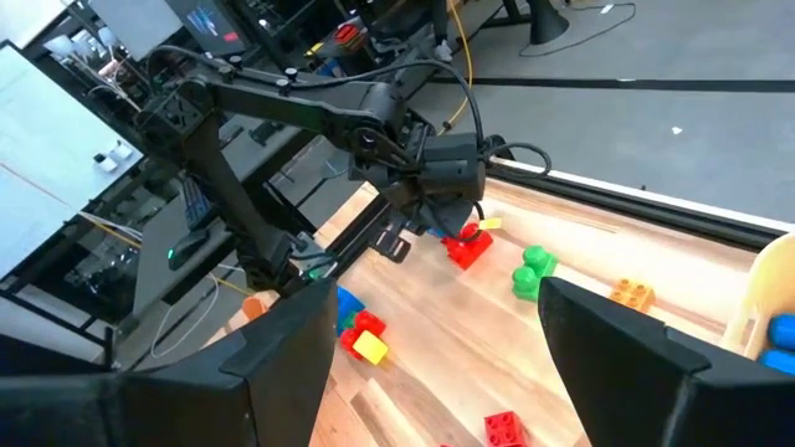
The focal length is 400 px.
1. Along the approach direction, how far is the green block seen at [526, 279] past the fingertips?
0.330 m
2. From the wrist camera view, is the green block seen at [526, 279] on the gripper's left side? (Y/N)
N
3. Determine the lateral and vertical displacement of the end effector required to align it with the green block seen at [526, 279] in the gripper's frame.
right 0.132 m, then down 0.175 m
